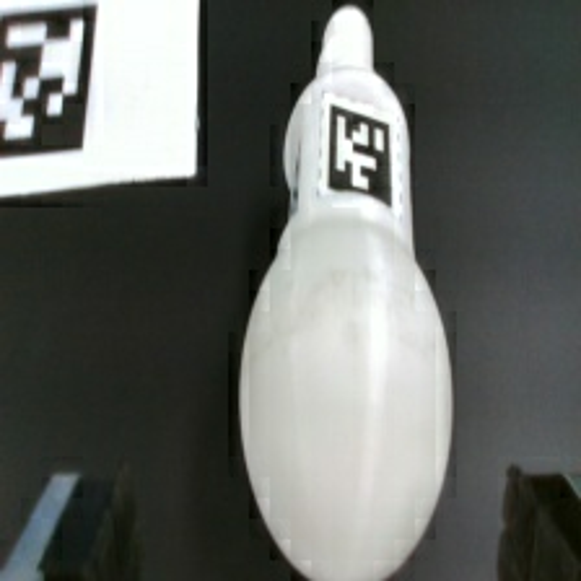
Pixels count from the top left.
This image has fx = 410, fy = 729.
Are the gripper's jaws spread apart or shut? Open, spread apart.
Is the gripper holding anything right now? No, nothing appears to be held.
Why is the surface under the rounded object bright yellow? It isn't yellow; it's dark, nearly black.
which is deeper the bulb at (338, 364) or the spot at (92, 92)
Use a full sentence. Measured from the camera, the farther of the bulb at (338, 364) and the spot at (92, 92) is the spot at (92, 92).
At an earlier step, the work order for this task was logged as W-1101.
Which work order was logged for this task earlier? The work order logged earlier was W-1101.
